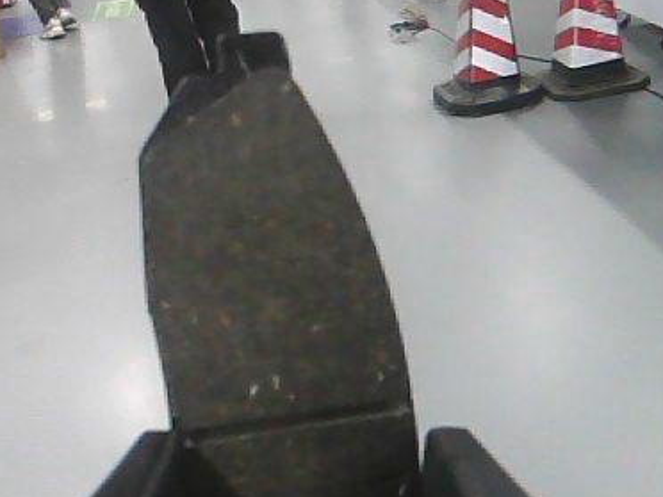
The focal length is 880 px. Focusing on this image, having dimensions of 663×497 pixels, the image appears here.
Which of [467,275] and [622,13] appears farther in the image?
[622,13]

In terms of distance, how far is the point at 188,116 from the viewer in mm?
147

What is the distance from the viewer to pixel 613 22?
10.554 ft

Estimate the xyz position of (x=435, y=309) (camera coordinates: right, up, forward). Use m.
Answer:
(0.244, -0.142, 2.059)

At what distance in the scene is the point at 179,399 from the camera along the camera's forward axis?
14.5 cm

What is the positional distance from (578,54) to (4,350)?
222.1 centimetres

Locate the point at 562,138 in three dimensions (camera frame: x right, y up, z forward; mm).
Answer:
(751, 359, 2903)

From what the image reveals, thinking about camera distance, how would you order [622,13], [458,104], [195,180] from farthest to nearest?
[622,13] > [458,104] > [195,180]

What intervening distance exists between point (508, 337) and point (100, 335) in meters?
0.987

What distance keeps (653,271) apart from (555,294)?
242 millimetres

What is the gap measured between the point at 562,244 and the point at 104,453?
1234 millimetres

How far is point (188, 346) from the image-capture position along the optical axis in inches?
5.60

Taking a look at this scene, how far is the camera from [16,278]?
2.523 meters

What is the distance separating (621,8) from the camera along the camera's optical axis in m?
3.856

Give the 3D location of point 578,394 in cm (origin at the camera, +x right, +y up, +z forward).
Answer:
(47.7, -28.3, 171.3)

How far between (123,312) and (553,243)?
111.7cm

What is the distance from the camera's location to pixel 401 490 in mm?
148

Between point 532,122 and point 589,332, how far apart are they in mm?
1344

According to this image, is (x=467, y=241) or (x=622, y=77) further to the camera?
(x=622, y=77)

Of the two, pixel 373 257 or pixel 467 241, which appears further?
pixel 467 241

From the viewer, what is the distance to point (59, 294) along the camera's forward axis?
2389 mm

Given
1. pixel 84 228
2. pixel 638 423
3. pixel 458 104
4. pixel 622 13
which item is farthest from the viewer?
pixel 622 13

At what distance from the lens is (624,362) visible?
5.854 ft
